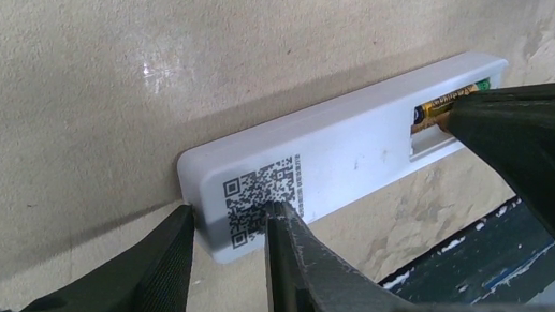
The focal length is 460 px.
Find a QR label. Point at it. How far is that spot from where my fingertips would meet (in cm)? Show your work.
Where the fingertips would meet: pixel (235, 208), depth: about 14.8 cm
QR label: pixel (271, 184), depth: about 14.8 cm
Forward = object depth - fingertip depth = 14.8 - 14.8 = 0.0 cm
Right of the fingertips: about 1.1 cm
Down from the fingertips: about -0.7 cm
Total distance = sqrt(forward^2 + right^2 + down^2) = sqrt(0.0^2 + 1.1^2 + (-0.7)^2) = 1.3 cm
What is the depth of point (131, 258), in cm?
9.7
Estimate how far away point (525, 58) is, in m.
0.240
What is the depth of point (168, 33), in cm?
13.4
